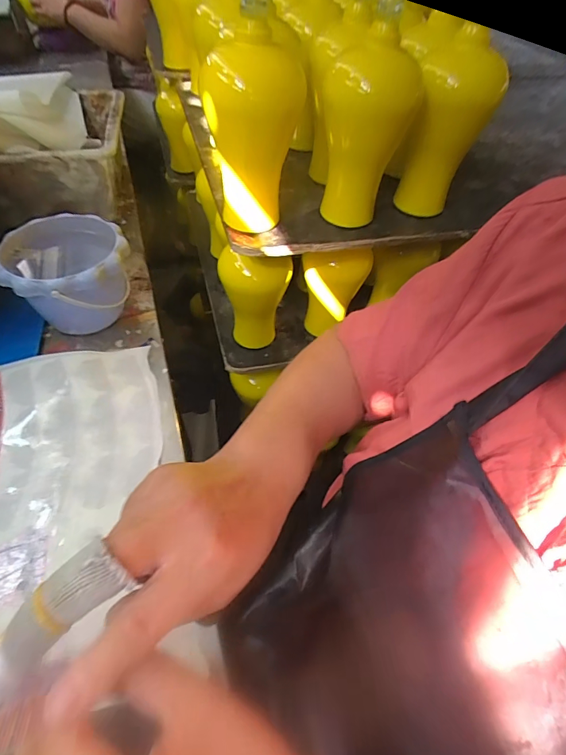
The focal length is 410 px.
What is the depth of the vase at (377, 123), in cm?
47.0
